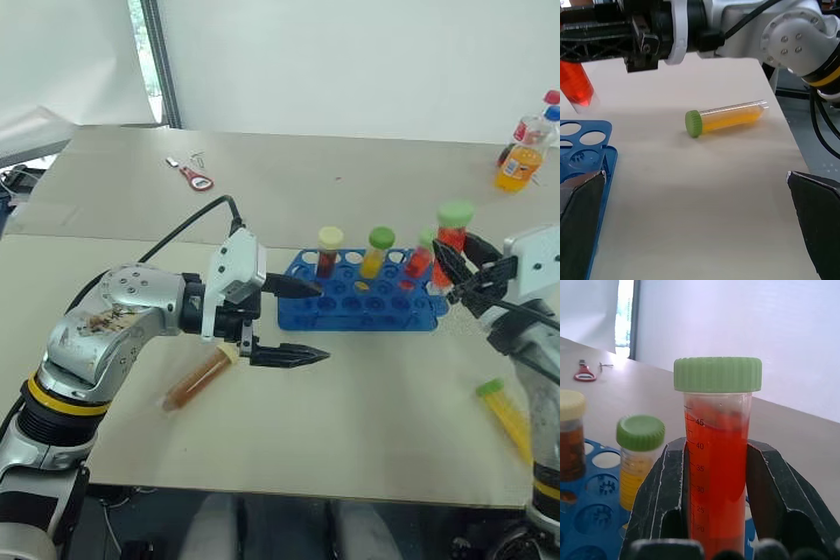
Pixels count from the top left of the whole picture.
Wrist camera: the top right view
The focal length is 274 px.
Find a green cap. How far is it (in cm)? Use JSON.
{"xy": [693, 123], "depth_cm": 35.9}
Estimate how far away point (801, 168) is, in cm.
31.7
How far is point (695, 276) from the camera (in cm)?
22.5
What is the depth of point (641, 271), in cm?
23.0
